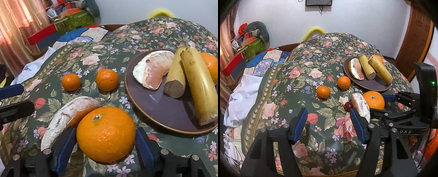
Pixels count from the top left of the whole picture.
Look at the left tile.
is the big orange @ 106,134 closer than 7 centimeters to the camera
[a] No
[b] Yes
[a]
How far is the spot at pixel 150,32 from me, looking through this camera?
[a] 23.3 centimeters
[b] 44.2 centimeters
[b]
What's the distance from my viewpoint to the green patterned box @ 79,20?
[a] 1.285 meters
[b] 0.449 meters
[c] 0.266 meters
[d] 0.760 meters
[a]
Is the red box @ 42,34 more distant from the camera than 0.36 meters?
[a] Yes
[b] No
[a]
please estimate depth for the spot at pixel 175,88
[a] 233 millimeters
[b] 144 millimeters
[b]
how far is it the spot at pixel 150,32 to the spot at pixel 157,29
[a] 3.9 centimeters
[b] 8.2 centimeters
[a]
